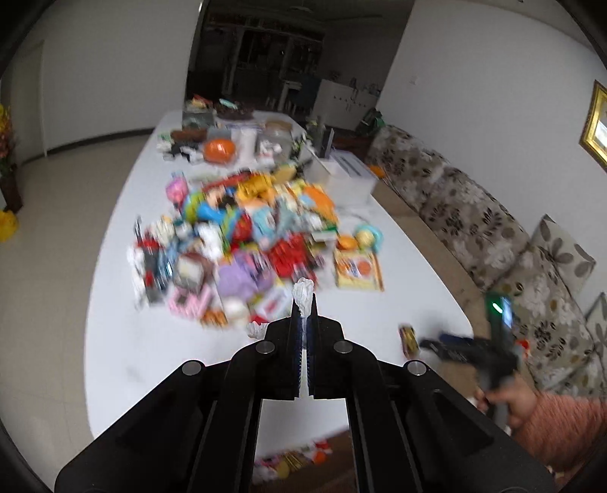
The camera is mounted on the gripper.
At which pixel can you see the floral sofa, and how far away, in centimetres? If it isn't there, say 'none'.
(493, 235), 111.8 cm
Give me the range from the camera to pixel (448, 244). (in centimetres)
Around 144.8 cm
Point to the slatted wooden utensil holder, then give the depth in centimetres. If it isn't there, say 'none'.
none
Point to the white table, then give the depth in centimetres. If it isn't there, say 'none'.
(113, 334), 25.5 cm
